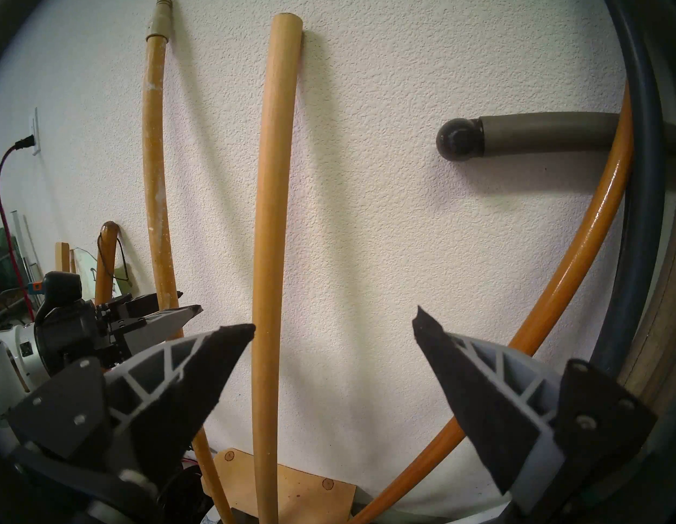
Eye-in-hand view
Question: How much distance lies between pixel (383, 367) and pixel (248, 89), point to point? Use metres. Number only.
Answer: 0.399

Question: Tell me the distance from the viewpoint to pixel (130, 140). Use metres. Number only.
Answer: 0.347

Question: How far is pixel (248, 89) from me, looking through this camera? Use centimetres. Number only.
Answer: 27.4

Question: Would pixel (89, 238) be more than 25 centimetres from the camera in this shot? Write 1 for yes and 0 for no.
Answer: 1

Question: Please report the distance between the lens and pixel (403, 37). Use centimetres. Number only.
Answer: 21.6

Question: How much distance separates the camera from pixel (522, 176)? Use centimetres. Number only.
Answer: 23.5

